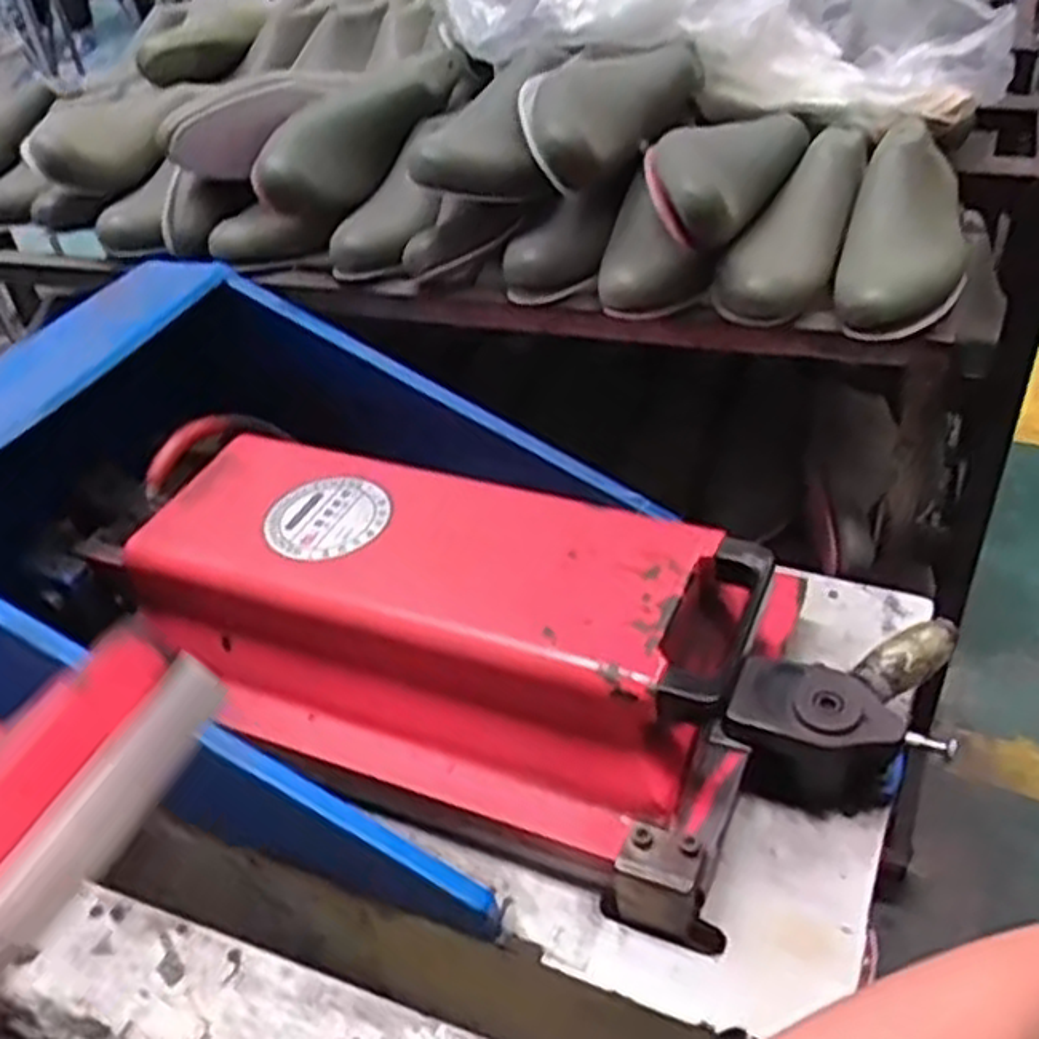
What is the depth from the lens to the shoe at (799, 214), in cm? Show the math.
Edge pixels: (863, 134), (723, 318)
Physical size across the view: about 18.4 cm
Apparent size = sqrt((863 - 723)^2 + (318 - 134)^2) = 231 px
Focal length: about 1000 px
Distance from the camera = focal length * physical size / apparent size = 1000 * 18.4 / 231 = 79.7 cm
